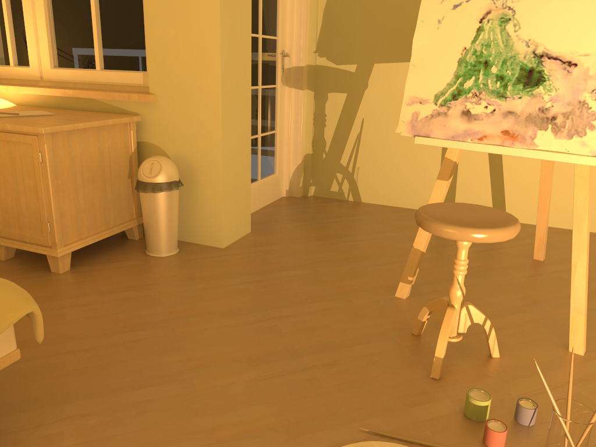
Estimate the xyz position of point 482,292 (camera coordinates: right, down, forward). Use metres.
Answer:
(0.89, 0.33, 2.49)

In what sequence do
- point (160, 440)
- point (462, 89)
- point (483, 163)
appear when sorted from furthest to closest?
point (483, 163) > point (462, 89) > point (160, 440)

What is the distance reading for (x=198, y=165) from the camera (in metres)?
2.88

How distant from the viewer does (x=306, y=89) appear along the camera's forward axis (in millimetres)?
3946

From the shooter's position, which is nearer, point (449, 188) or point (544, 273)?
point (544, 273)

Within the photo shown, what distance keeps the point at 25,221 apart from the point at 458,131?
2.08 metres

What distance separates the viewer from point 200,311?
7.28 ft

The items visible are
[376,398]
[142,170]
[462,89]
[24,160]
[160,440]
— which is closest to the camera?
[160,440]

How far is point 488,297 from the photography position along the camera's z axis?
8.01ft

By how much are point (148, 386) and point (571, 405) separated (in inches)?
50.5

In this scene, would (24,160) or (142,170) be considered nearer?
(24,160)

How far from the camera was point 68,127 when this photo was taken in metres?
2.44

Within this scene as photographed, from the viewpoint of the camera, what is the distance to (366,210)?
381cm

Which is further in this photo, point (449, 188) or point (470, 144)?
point (449, 188)

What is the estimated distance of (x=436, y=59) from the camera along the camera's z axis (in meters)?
2.21

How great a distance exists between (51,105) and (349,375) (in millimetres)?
2524

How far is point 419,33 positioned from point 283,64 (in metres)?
1.71

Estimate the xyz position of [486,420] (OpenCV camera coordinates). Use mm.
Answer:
(547, 570, 1494)

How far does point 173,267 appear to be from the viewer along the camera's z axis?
2674mm

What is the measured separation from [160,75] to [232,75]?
0.40m

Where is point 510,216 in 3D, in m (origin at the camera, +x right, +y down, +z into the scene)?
(0.73, -0.02, 1.77)

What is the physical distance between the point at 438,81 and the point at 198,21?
128 cm

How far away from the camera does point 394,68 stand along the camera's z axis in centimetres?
369
